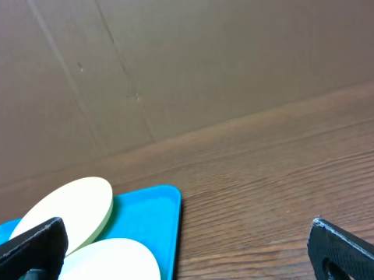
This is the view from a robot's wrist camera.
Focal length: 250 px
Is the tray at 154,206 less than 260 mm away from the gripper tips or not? No
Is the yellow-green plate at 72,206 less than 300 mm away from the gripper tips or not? No
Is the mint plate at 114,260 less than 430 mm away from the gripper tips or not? Yes
